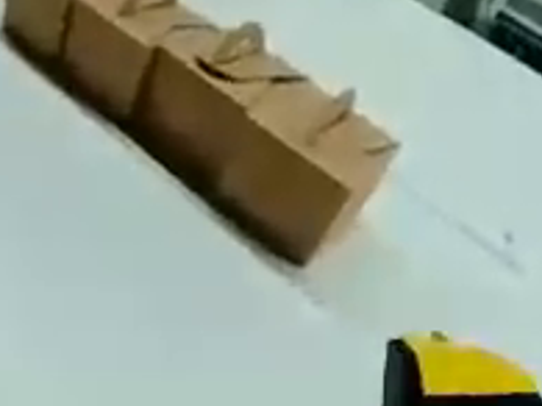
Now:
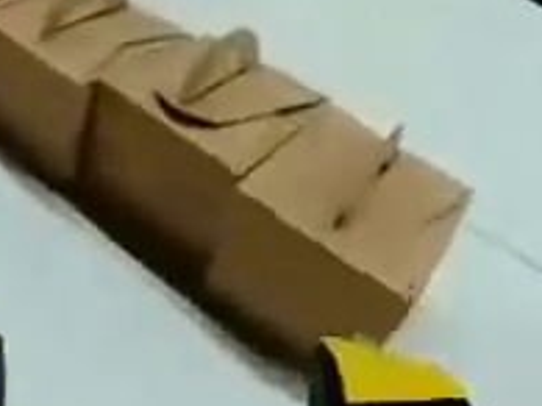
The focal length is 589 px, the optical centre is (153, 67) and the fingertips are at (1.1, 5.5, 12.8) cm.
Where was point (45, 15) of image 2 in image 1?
[123, 0]
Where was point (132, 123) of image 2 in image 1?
[178, 76]
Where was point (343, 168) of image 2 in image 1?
[314, 114]
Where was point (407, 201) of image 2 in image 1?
[353, 139]
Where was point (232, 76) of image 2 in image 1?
[246, 54]
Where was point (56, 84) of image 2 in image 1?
[129, 47]
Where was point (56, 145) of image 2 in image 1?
[121, 91]
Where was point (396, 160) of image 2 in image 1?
[347, 116]
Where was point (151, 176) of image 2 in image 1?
[188, 113]
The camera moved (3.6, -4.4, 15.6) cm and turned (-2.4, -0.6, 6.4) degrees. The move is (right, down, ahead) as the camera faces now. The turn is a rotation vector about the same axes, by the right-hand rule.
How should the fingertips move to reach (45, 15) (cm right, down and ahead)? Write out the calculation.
Match in image 1: (123, 0)
Lens distortion: small
With the camera's turn undone = (123, 0) rotated by (2.4, 0.6, -6.4) degrees = (120, -22)
Disparity in x = 120 − 45 = 75 px
Pixels from centre = 120 − 153 = -33 px
Depth = (focal length × move right − pixels from centre × move ahead) / disparity = (589 × 3.6 − (-33) × 15.6) / 75 = (2120.4 − (-514.8)) / 75 = 2635.2 / 75 = 35.1 cm
Right of the camera = (x − centre x) × depth / focal length = (45 − 153) × 35.1 / 589 = -6.4 cm
Down from the camera = (y − centre y) × depth / focal length = (15 − 67) × 35.1 / 589 = -3.1 cm
From the fingertips = (right, down, depth) − fingertips = (-6.4, -3.1, 35.1) − (1.1, 5.5, 12.8) = (-7.5, -8.6, 22.3) cm
Would closing now pinch that exact spot? no
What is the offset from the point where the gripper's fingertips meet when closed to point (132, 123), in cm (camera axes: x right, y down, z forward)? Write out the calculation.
Match in image 1: (178, 76)
Lens distortion: small
With the camera's turn undone = (178, 76) rotated by (2.4, 0.6, -6.4) degrees = (184, 48)
Disparity in y = 48 − 123 = -75 px
Pixels from centre = 48 − 67 = -19 px
Depth = (focal length × move down − pixels from centre × move ahead) / disparity = (589 × (-4.4) − (-19) × 15.6) / (-75) = (-2591.6 − (-296.4)) / (-75) = -2295.2 / (-75) = 30.6 cm
Right of the camera = (x − centre x) × depth / focal length = (132 − 153) × 30.6 / 589 = -1.1 cm
Down from the camera = (y − centre y) × depth / focal length = (123 − 67) × 30.6 / 589 = 2.9 cm
From the fingertips = (right, down, depth) − fingertips = (-1.1, 2.9, 30.6) − (1.1, 5.5, 12.8) = (-2.2, -2.6, 17.8) cm
Would closing now pinch that exact spot? no
